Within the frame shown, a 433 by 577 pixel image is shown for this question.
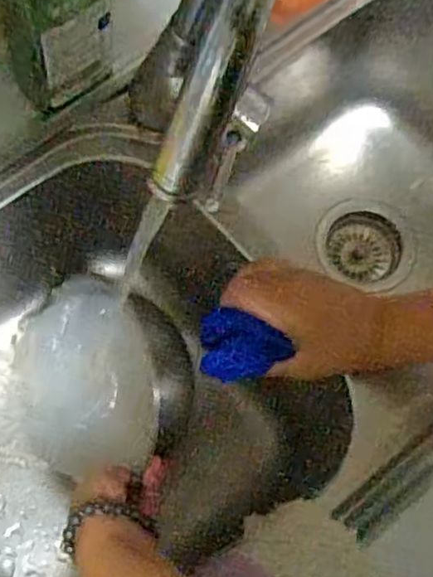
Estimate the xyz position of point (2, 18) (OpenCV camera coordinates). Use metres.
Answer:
(-0.167, -0.209, 0.513)

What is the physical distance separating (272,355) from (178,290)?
132mm

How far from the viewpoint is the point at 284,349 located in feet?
1.540

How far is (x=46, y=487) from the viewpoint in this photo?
632mm

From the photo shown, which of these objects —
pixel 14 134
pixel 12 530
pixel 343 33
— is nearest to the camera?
pixel 14 134

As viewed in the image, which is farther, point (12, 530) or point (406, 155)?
point (406, 155)

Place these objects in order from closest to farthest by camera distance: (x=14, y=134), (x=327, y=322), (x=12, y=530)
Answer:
(x=327, y=322)
(x=14, y=134)
(x=12, y=530)

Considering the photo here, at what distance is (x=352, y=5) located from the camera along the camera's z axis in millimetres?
650

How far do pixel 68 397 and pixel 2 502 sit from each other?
0.125 m

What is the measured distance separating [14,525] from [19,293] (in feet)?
0.788

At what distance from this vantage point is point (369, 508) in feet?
1.530

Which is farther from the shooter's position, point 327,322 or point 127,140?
point 127,140

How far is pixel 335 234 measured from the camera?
0.790 metres

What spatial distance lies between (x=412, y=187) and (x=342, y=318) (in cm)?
35.7

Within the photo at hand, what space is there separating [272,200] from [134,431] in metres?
0.328

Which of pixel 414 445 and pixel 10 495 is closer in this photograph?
pixel 414 445

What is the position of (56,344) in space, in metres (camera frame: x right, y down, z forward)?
(-0.160, 0.056, 0.632)

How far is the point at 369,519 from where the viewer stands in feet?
1.517

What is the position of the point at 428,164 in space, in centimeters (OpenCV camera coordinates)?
(23.0, -13.3, 76.3)

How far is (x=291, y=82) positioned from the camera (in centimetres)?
71.8

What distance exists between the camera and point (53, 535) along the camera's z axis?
615 mm

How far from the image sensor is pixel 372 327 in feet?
1.514

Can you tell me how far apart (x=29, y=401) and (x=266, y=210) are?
0.359 metres
